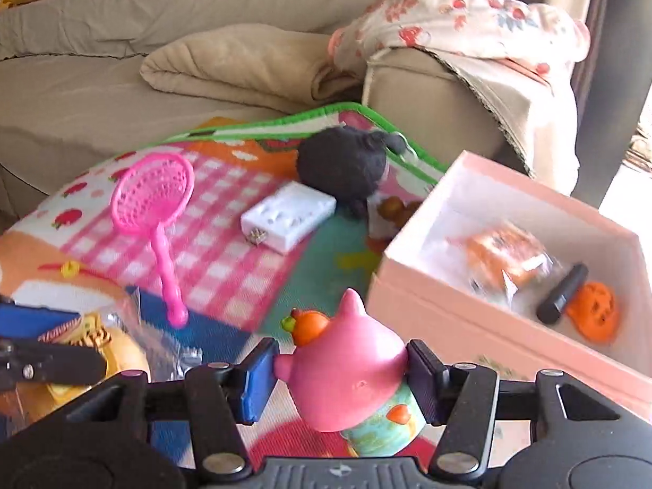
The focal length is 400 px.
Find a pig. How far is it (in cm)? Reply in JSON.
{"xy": [345, 363], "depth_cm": 12.1}
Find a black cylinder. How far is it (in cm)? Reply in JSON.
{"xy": [563, 294], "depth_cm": 28.5}
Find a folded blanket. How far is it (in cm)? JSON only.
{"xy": [239, 66], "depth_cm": 67.8}
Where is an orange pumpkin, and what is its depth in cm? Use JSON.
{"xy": [598, 312], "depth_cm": 27.4}
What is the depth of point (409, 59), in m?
0.44
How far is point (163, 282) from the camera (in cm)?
25.1
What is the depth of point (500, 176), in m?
0.35
